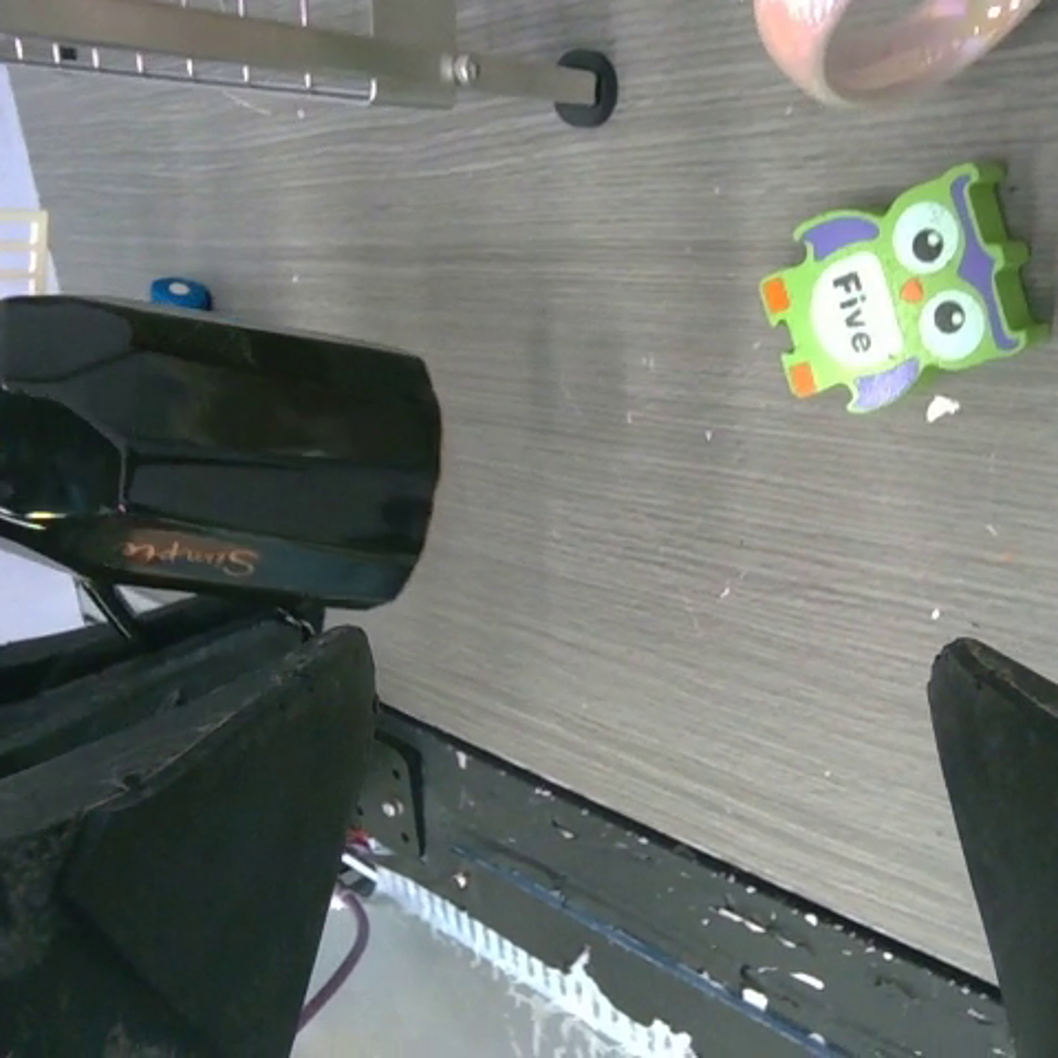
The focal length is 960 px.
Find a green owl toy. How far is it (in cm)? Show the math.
Pixel: (898, 303)
Edge pixels: (789, 333), (1025, 248)
Size in pixels = sqrt((1025 - 789)^2 + (333 - 248)^2) = 251 px
Physical size ≈ 6.6 cm
Distance from the camera = focal length * physical size / size in pixels = 960 * 6.6 / 251 = 25.2 cm
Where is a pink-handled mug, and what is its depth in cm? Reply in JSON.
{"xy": [854, 65], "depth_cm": 17.9}
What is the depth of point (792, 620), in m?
0.33
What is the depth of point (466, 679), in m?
0.45
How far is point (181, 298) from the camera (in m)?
0.48
